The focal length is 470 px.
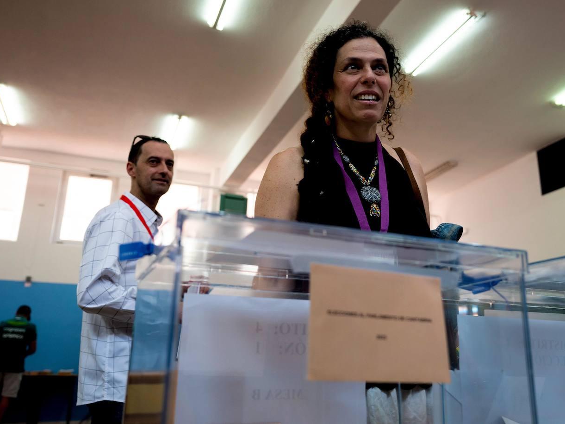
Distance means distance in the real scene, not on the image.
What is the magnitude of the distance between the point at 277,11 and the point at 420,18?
130 centimetres

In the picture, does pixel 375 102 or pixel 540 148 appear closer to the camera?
pixel 375 102

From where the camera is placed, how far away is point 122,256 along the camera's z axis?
1.55 ft

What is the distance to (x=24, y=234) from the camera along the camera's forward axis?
7582 mm

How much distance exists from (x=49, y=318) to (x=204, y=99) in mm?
4102

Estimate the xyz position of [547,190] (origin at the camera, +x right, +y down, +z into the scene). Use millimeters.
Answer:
(3736, -297, 6535)

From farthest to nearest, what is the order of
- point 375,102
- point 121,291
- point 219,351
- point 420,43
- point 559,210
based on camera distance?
point 559,210, point 420,43, point 121,291, point 375,102, point 219,351

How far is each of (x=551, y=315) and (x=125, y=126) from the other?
683cm

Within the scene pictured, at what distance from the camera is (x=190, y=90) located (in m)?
5.72

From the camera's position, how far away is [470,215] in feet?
26.6

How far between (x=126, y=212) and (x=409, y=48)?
3.91 metres

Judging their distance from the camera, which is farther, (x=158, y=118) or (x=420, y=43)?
(x=158, y=118)

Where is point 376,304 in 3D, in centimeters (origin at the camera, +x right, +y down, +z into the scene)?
(8, 7, 38)

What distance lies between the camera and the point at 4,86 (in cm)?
582

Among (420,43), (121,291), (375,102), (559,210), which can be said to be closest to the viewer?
(375,102)

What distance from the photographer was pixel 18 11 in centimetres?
452

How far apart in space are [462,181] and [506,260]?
8.14 meters

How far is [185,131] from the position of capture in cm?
684

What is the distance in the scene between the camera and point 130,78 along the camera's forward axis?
5.53 m

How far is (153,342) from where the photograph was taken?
0.41 m

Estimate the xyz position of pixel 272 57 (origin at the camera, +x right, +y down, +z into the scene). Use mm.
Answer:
(-109, -1667, 5050)

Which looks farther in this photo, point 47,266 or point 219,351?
point 47,266

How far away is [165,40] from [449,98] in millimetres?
3237
